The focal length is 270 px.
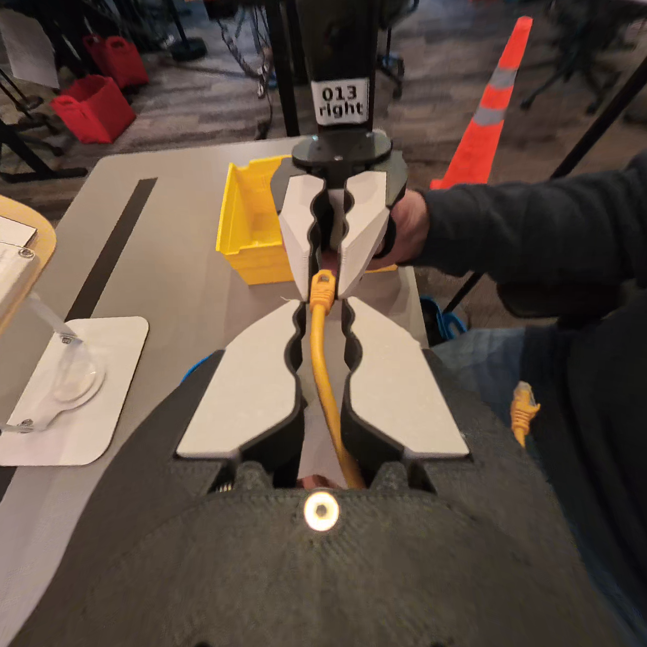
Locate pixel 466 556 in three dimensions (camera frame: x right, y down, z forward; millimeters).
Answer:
(23, 38, 44)

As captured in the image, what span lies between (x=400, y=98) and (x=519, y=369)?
2.53 meters

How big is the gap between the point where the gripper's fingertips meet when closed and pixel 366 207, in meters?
0.06

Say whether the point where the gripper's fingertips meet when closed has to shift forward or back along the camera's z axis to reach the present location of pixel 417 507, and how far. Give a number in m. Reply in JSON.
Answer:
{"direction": "back", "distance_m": 0.093}

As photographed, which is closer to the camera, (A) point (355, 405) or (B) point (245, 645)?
(B) point (245, 645)

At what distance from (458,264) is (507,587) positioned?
32.0 centimetres

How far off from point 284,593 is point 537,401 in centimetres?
42.6

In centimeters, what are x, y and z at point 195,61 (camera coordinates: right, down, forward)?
(-131.7, -270.2, 279.6)

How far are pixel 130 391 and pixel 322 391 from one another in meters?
0.43

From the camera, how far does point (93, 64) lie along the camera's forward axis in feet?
7.78

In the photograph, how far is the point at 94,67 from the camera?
7.838 feet

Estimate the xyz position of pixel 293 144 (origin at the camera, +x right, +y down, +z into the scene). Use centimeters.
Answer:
(-7.5, -45.1, 68.2)

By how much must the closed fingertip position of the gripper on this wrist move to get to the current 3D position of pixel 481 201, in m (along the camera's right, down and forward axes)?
(0.168, -0.120, 0.146)

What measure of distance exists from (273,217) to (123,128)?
8.638ft

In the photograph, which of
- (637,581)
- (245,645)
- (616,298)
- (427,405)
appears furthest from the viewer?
(616,298)

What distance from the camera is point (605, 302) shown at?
1.114 feet

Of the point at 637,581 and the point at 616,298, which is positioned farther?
the point at 616,298

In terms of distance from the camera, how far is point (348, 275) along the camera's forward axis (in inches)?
5.33

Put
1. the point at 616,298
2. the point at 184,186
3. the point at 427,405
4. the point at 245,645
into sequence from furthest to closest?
the point at 184,186, the point at 616,298, the point at 427,405, the point at 245,645

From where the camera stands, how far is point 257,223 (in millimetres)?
546

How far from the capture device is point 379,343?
0.10 m

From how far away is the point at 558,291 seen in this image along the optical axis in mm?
351

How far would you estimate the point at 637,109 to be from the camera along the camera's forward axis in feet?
5.75

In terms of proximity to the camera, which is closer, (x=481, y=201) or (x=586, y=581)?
(x=586, y=581)

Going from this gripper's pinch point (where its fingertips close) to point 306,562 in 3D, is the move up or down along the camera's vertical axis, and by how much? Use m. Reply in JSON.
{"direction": "down", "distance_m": 0.048}

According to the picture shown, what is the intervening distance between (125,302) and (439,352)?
0.57 meters

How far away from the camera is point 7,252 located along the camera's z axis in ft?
1.01
